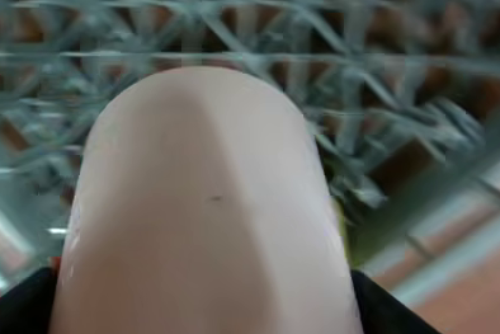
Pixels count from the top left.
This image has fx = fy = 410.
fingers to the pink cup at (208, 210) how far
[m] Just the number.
0.028
